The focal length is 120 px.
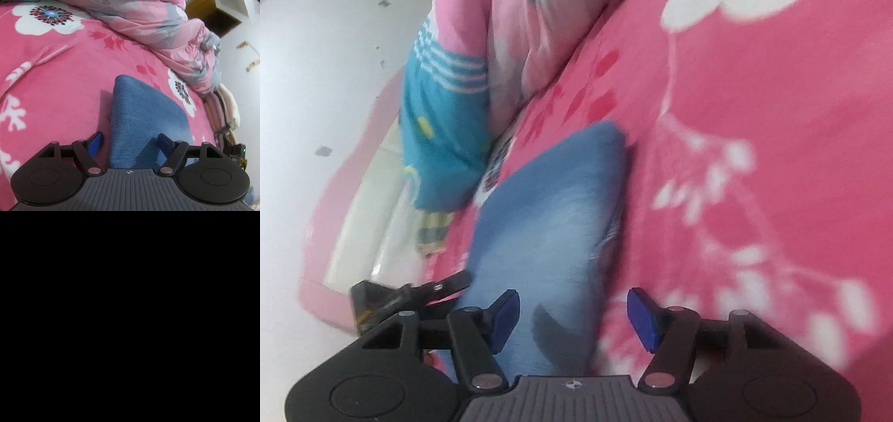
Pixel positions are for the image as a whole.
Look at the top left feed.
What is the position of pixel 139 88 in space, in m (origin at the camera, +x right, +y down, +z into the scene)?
(0.012, -0.025, 0.167)

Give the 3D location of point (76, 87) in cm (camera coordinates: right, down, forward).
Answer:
(-7.7, -2.8, 16.1)

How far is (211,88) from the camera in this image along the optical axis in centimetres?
72.8

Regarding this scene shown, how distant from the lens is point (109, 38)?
319 millimetres

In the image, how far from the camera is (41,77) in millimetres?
125

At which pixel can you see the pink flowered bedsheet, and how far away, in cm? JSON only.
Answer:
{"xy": [56, 84], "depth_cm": 13.9}

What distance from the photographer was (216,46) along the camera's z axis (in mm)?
653

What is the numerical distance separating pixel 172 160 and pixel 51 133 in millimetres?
117

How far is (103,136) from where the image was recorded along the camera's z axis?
0.480 feet

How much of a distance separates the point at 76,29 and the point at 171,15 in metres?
0.381

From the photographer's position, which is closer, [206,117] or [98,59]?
[98,59]

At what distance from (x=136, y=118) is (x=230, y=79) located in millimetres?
1967

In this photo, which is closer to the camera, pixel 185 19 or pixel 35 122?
pixel 35 122

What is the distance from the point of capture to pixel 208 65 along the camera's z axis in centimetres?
61.1

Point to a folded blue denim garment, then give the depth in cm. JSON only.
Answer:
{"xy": [143, 116], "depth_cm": 14.7}

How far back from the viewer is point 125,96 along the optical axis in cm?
14.6

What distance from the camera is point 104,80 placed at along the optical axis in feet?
0.694

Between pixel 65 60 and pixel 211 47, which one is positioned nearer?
pixel 65 60

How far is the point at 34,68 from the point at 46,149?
116mm
